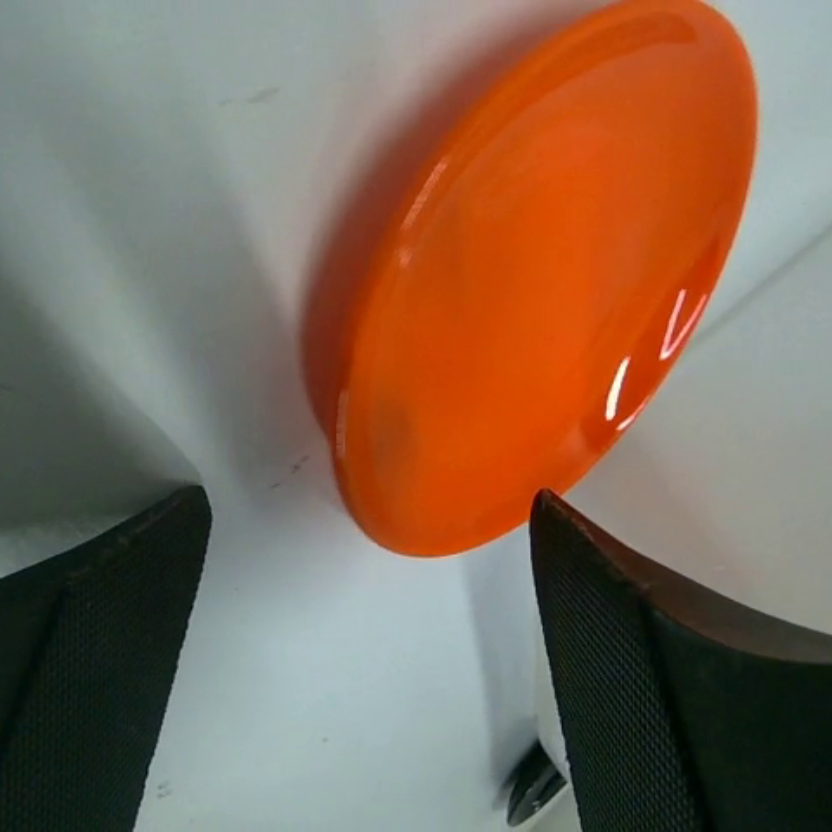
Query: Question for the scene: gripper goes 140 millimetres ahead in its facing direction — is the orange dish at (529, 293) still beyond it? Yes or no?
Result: No
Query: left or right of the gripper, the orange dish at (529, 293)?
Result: Right
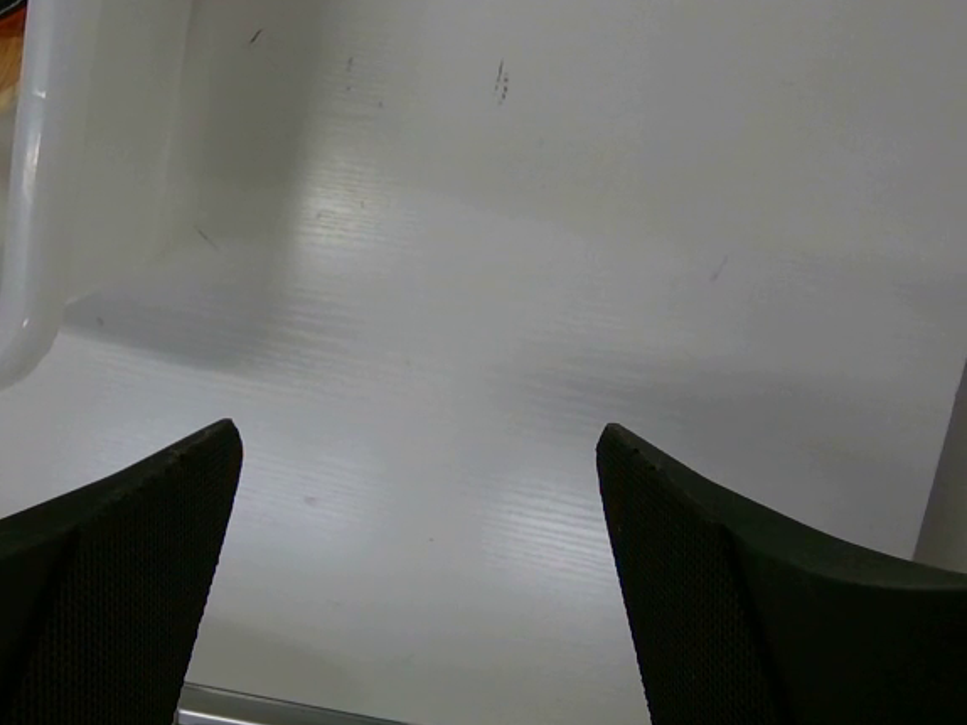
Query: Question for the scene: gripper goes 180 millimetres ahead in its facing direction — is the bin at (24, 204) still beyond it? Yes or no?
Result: No
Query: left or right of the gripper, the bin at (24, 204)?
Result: Left
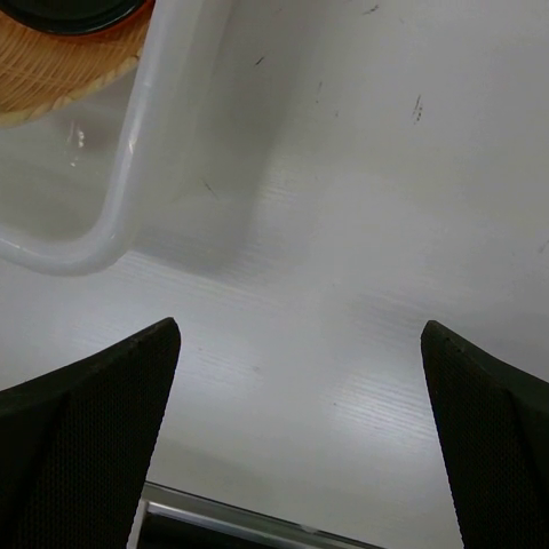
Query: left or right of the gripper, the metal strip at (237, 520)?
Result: Left
